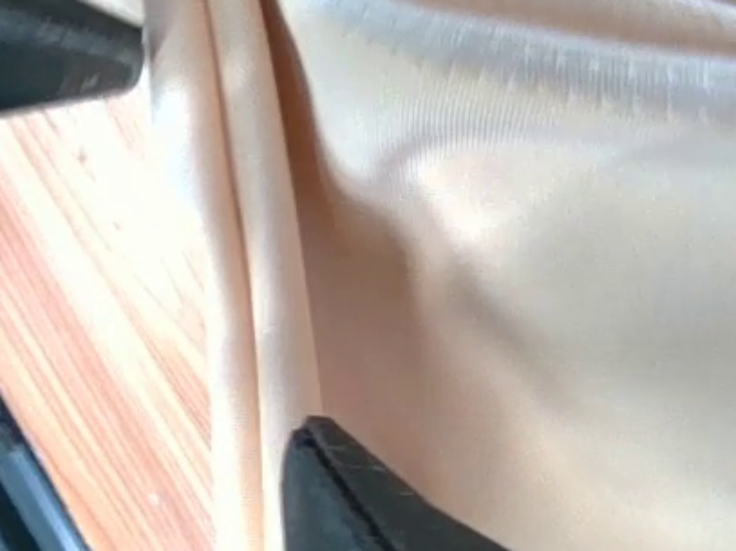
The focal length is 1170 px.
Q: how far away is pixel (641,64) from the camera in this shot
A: 5.9 in
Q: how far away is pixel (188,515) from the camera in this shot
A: 9.9 in
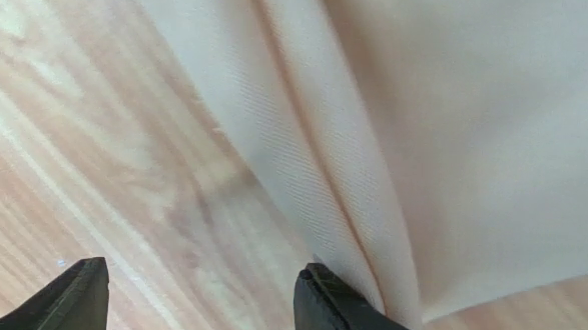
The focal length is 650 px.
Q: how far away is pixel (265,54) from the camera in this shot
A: 5.1 in
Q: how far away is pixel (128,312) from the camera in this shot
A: 7.3 in
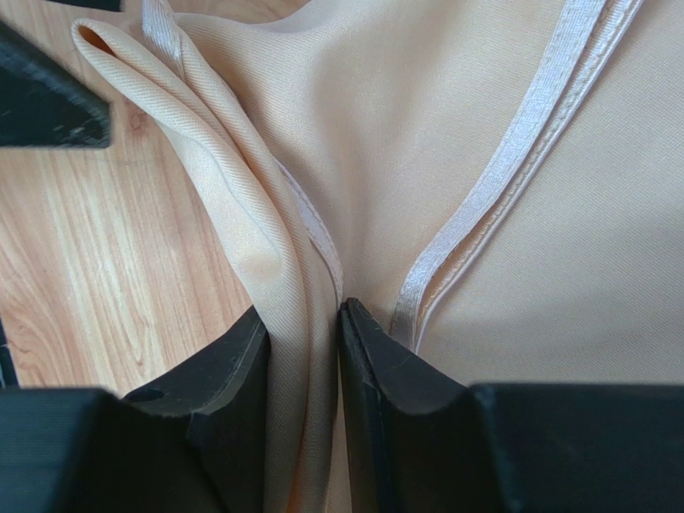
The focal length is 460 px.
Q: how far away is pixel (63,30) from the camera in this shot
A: 7.3 in
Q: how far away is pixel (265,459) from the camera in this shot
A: 4.6 in
